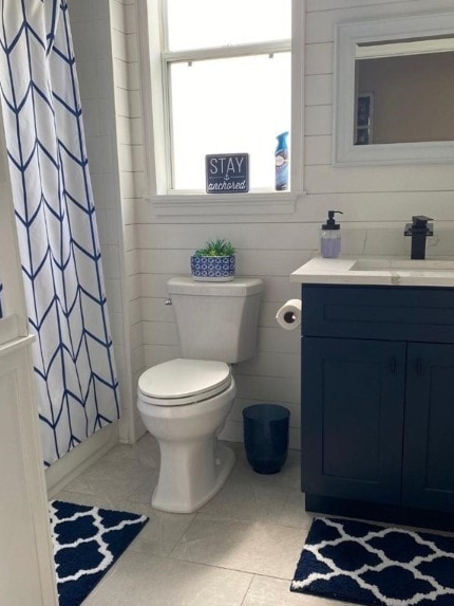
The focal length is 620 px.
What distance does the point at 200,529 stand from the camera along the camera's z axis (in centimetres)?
222

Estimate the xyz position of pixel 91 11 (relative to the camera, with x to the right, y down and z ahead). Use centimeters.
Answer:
(-57, -123, 263)

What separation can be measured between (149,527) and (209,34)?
2114 millimetres

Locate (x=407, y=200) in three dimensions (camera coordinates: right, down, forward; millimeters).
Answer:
(727, -413, 2537)

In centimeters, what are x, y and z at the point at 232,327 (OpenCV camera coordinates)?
(2, 11, 265)

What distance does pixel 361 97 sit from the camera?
8.26 feet

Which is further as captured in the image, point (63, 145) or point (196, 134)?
point (196, 134)

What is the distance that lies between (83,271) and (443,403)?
149 centimetres

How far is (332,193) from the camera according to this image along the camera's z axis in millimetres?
2625

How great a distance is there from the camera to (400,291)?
204 cm

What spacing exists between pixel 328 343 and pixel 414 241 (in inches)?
23.4

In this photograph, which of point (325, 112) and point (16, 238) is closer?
point (16, 238)

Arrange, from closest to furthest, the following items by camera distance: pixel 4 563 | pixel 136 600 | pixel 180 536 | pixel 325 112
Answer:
1. pixel 4 563
2. pixel 136 600
3. pixel 180 536
4. pixel 325 112

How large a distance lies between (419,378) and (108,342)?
1.32 meters

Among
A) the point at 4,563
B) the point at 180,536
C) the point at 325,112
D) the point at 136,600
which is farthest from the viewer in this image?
the point at 325,112

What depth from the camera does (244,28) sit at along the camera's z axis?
2.76m

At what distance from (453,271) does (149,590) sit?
1.53 m

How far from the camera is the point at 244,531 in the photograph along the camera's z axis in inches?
87.0

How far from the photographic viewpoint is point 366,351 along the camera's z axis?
6.94 ft

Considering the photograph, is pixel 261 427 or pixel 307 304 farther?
pixel 261 427

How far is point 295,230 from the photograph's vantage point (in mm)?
2701

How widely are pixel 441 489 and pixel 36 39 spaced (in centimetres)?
215

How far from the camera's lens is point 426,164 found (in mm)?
2486
